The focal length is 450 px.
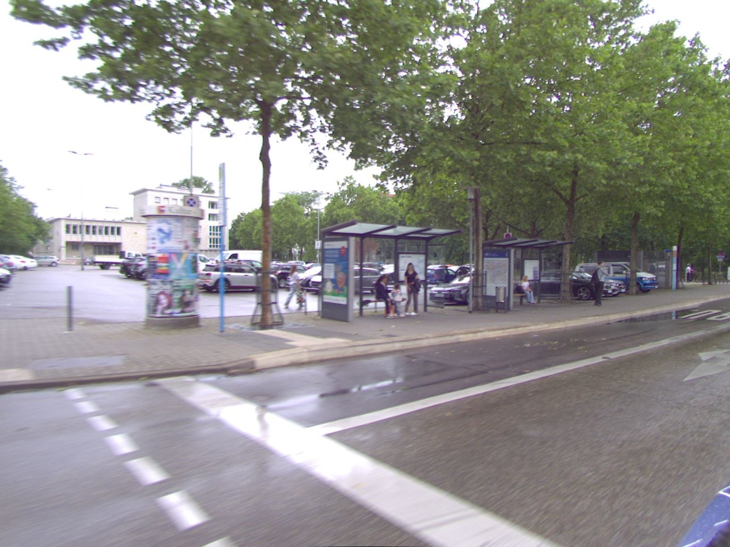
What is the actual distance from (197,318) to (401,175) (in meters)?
8.21

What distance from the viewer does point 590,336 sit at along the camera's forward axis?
35.0ft

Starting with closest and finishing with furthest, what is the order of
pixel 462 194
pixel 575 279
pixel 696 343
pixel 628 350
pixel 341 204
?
pixel 628 350
pixel 696 343
pixel 462 194
pixel 575 279
pixel 341 204

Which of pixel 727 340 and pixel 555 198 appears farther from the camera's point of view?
pixel 555 198

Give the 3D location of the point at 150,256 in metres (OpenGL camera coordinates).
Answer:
(-5.13, 0.40, -10.87)

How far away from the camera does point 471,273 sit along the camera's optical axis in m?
15.8

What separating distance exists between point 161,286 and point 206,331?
5.69 ft

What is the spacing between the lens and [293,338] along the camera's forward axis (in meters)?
8.95

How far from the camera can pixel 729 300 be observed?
2131cm

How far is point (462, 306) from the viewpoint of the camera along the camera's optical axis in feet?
60.2

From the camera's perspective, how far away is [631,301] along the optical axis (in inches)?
781

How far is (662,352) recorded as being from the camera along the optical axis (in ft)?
28.4

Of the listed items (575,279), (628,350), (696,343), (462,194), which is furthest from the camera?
(575,279)

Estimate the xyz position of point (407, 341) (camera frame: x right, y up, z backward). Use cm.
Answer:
(88, -133, -928)

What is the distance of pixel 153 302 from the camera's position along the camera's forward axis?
1088 centimetres

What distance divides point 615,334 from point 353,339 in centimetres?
672

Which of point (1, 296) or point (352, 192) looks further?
point (352, 192)

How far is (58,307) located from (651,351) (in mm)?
16355

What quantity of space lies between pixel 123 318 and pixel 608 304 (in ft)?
59.7

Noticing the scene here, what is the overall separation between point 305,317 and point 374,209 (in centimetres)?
5948

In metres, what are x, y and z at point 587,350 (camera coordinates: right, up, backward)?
(4.32, -1.43, -8.75)

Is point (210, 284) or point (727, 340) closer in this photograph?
point (727, 340)

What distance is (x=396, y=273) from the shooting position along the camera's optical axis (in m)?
15.5
